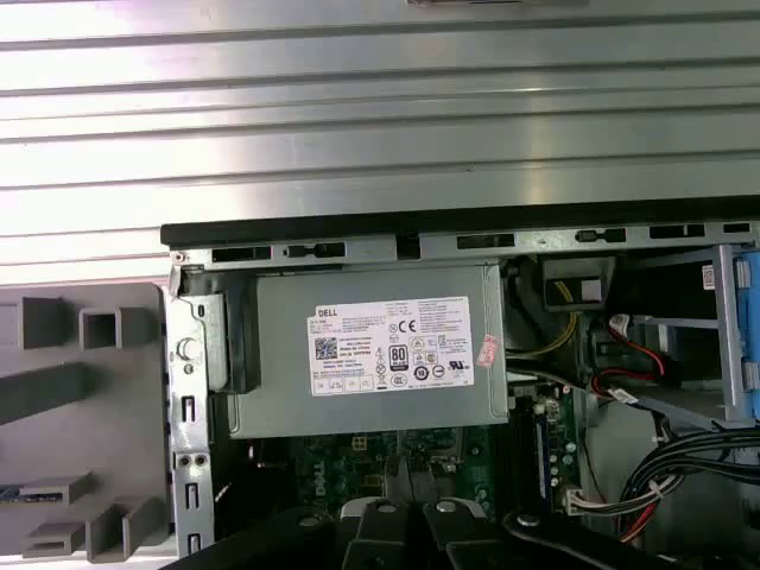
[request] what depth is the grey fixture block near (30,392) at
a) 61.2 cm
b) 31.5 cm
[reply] b
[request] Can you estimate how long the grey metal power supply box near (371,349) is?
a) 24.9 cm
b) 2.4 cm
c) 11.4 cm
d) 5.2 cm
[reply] c
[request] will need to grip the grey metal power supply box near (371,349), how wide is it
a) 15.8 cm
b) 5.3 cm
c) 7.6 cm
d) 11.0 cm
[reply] c
